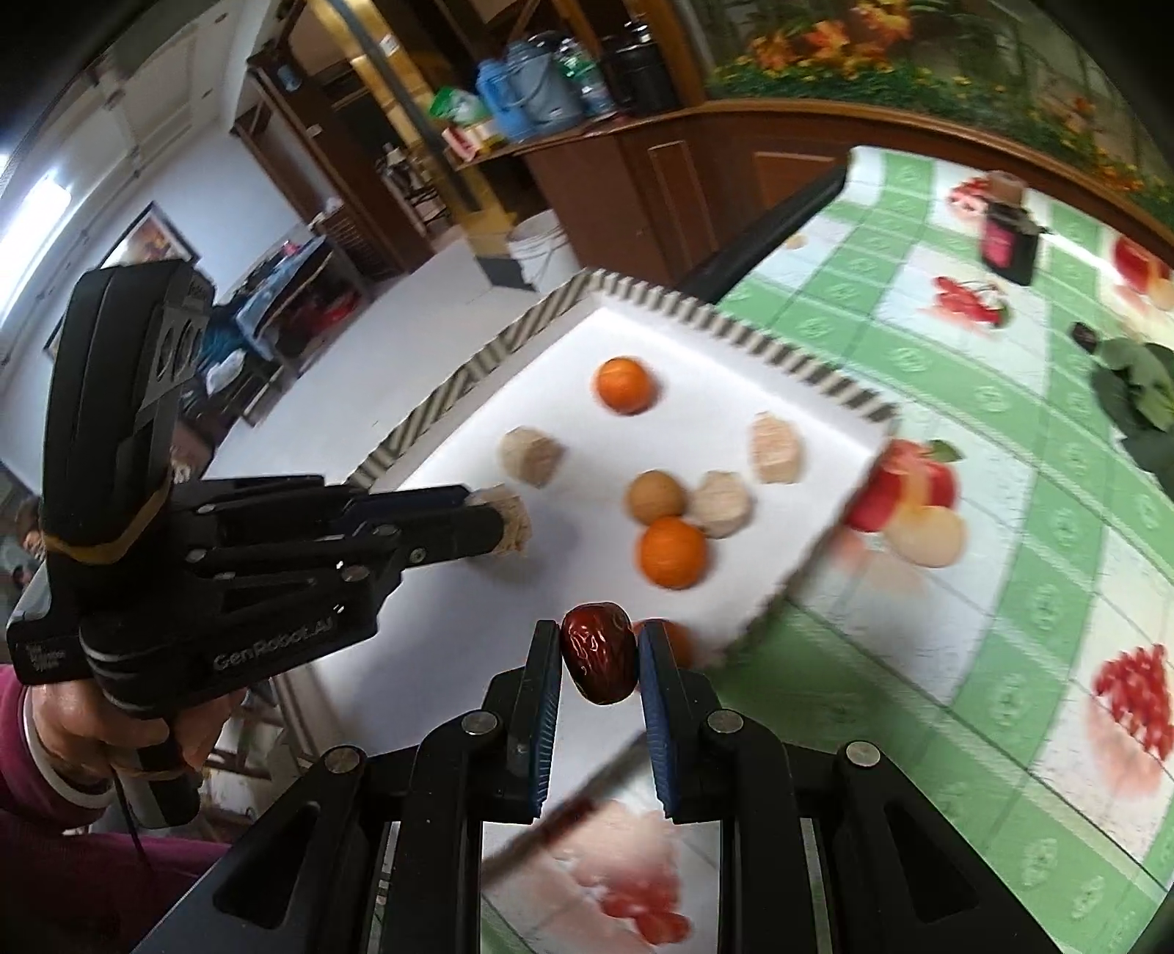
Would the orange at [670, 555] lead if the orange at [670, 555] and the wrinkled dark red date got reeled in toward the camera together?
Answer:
no
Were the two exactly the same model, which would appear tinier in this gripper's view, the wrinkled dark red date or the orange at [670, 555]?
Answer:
the orange
